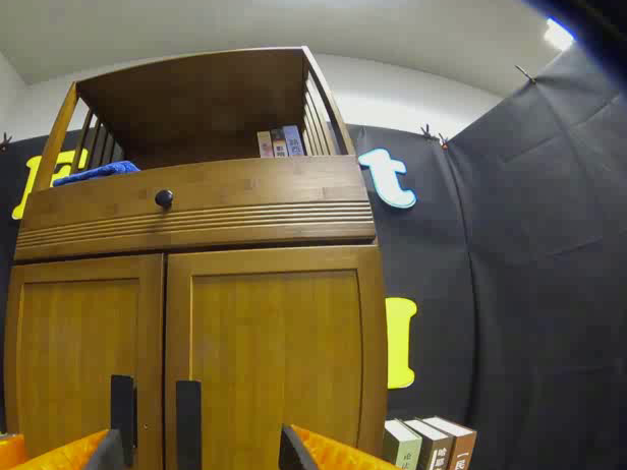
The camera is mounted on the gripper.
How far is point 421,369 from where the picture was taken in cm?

92.3 centimetres

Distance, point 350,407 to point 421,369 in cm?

69.6 centimetres

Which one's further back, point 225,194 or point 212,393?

Point 225,194

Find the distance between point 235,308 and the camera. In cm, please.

37.9 centimetres

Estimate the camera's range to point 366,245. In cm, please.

42.7 centimetres

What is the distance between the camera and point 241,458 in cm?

30.4 centimetres

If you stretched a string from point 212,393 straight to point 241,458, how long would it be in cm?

10.7 centimetres

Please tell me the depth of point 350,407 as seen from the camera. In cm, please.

34.5 centimetres

